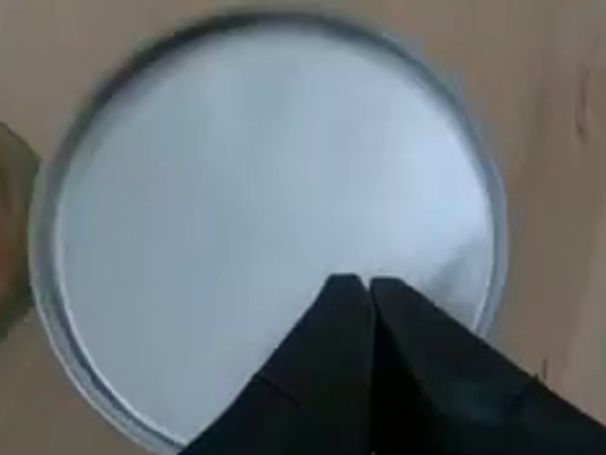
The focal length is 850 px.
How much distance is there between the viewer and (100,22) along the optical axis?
24.0 centimetres

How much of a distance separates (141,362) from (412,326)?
0.168 feet

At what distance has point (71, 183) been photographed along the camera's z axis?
0.132m

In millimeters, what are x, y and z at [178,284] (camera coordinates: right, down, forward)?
(-19, 8, 127)

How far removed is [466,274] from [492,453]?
0.197 feet

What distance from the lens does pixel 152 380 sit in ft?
0.409

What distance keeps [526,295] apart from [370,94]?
0.479ft

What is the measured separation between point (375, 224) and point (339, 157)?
1.2 cm

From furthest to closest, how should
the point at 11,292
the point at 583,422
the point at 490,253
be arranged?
1. the point at 11,292
2. the point at 490,253
3. the point at 583,422

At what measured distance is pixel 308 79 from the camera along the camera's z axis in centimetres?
13.2

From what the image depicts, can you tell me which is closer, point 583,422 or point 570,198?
point 583,422

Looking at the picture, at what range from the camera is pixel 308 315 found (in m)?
0.091

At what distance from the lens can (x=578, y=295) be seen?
257 millimetres

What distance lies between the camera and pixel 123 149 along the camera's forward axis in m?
0.132

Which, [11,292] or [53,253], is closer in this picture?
[53,253]

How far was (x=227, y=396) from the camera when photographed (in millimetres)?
122

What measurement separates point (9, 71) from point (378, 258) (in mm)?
157

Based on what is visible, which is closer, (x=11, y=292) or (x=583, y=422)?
(x=583, y=422)

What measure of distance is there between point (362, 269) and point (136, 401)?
0.038 metres

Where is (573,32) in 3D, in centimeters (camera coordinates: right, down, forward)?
(8.9, -6.4, 27.2)

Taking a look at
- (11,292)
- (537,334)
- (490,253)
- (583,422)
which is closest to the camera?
(583,422)

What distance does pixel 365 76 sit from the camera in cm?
13.1

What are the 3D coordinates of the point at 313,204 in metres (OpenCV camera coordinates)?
(0.002, -0.004, 0.127)
